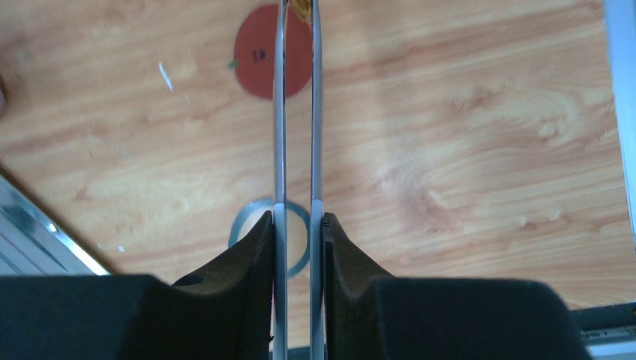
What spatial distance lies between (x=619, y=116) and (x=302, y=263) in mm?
301

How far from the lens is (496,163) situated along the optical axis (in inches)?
11.04

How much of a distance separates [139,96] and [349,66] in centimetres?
20.5

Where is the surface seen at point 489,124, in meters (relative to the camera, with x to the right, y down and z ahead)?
(0.150, -0.047, 0.277)

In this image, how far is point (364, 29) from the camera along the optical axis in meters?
0.279

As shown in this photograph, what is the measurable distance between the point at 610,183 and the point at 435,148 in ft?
0.484

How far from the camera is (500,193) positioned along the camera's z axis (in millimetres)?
284

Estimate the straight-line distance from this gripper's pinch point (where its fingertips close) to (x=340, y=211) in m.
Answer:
0.159

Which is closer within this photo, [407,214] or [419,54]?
[419,54]

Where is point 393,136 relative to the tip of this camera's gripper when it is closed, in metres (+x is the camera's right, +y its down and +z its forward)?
(0.076, -0.056, 0.140)

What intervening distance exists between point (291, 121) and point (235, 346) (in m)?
0.250

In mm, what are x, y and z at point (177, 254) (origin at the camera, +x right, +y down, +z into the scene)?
(-143, 79, 333)

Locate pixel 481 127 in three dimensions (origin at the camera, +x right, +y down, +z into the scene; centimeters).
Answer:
(14.4, -4.4, 27.8)

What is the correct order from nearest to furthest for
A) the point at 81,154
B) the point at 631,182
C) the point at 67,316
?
the point at 67,316, the point at 631,182, the point at 81,154

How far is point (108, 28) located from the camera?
12.11 inches

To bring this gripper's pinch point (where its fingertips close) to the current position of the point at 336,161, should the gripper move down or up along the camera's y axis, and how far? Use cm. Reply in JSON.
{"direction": "up", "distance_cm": 3.5}

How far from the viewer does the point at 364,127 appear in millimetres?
291

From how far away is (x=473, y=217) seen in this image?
0.950ft

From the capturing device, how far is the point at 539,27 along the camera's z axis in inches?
10.29

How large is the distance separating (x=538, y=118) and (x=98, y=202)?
42.8cm

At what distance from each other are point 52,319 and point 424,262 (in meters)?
0.306

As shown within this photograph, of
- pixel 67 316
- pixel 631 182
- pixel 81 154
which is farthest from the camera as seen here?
pixel 81 154

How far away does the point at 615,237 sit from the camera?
0.276m

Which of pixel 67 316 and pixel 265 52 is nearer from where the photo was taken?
pixel 67 316

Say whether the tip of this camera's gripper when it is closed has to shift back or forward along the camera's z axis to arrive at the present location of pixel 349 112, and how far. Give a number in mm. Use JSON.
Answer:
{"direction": "forward", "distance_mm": 141}

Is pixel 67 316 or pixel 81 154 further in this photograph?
pixel 81 154

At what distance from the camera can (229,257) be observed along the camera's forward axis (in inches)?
3.61
